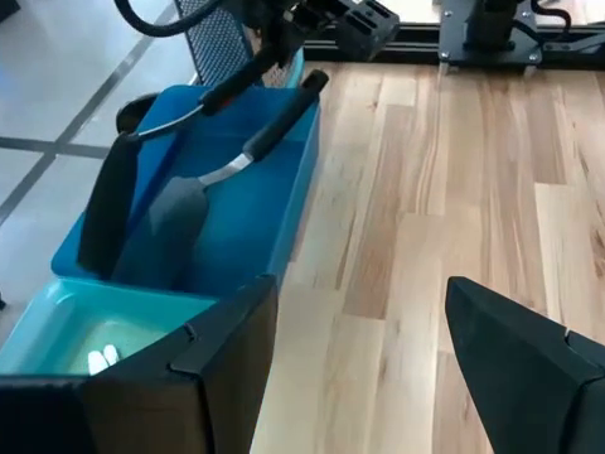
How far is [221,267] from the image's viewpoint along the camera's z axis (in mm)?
403

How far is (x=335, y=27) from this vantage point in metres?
0.304

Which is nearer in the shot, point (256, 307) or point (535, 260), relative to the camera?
point (256, 307)

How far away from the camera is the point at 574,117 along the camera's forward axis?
17.82 inches

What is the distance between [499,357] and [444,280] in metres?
0.296

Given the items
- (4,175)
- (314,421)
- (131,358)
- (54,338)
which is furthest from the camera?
(4,175)

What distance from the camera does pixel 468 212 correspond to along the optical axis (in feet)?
1.307

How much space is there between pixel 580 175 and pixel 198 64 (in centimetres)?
43.1

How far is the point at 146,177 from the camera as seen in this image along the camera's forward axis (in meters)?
0.454

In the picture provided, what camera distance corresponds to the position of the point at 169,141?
19.27 inches

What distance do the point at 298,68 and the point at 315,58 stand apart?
0.258 feet

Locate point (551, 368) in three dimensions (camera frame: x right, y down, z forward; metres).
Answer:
(0.040, 0.023, 0.062)

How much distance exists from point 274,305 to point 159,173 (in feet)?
1.344

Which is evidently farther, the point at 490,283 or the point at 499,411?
the point at 490,283

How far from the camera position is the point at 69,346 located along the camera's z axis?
14.13 inches

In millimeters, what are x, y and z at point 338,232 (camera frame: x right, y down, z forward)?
(36, 6, 407)

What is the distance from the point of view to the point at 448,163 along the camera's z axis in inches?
17.31
